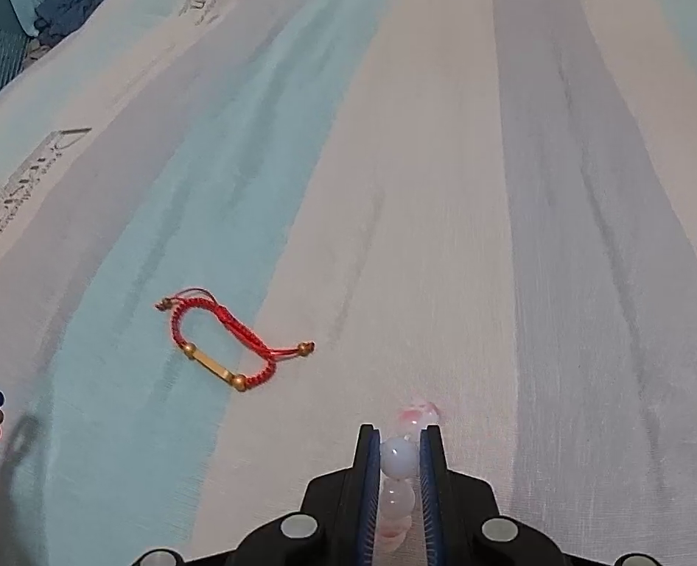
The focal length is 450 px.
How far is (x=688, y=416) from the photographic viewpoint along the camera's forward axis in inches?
7.50

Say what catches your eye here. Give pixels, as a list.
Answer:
- pale pink bead bracelet [398, 461]

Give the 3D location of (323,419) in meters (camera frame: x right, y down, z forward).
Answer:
(-0.013, 0.068, 0.222)

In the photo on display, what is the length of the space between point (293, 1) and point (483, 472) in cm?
73.5

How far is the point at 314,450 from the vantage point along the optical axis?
212 millimetres

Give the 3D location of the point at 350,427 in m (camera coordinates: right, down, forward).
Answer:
(0.000, 0.071, 0.218)

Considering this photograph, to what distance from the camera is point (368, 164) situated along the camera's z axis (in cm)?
35.0

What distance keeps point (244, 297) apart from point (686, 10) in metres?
0.90

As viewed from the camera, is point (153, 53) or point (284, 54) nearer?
point (284, 54)

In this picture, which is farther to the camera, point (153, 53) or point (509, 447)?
point (153, 53)

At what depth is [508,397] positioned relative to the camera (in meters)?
0.21

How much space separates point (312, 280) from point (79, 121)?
466 mm

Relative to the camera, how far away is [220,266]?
0.30m

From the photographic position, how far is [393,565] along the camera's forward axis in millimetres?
174

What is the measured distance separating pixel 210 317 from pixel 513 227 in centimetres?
20.4

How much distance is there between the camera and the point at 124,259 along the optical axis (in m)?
0.32

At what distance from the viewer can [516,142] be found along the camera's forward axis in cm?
35.3

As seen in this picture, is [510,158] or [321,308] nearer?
[321,308]
